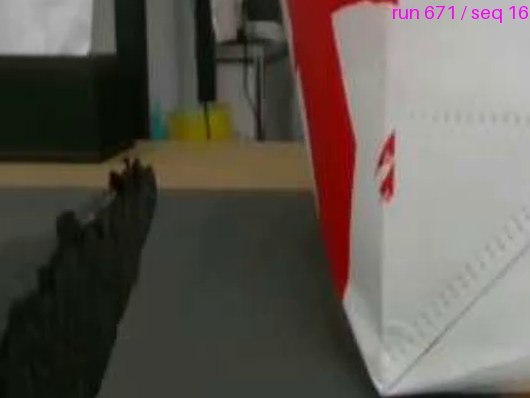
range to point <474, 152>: 24.8cm
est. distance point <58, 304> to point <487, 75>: 20.1cm
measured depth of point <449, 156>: 25.1cm
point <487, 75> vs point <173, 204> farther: point <173, 204>
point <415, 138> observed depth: 25.3cm
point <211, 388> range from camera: 30.3cm
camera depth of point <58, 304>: 9.4cm
